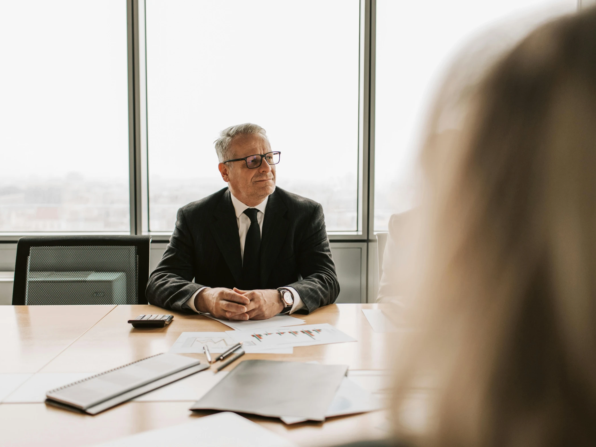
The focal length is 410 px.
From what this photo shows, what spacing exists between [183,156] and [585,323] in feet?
9.93

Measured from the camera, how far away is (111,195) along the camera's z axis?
3.11 meters

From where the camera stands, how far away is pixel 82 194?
10.3 feet

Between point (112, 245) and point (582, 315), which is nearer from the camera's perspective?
point (582, 315)

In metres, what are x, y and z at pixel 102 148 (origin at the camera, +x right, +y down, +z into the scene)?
(-1.43, -0.55, 3.09)

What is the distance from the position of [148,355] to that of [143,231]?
209cm

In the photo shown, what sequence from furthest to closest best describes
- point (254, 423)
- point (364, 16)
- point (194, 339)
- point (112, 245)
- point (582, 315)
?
1. point (364, 16)
2. point (112, 245)
3. point (194, 339)
4. point (254, 423)
5. point (582, 315)

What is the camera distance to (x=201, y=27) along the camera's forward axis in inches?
121

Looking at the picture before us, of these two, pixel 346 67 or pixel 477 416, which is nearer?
pixel 477 416

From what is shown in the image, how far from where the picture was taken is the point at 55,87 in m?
3.09

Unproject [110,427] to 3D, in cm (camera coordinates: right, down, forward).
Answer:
(-35, 38, 79)

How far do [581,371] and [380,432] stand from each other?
28cm

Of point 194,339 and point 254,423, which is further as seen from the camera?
point 194,339

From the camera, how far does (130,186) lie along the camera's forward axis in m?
3.06

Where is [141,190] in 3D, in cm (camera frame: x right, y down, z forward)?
(-114, -24, 306)

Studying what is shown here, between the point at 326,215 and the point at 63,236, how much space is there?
1769 millimetres

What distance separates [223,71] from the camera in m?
3.07

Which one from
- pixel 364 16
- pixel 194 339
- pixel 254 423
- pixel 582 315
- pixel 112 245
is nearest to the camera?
pixel 582 315

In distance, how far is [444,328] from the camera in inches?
14.3

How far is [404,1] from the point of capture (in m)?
2.54

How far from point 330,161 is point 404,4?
1129mm

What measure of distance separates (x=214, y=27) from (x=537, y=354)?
3231 mm

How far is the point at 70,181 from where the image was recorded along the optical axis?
3125mm
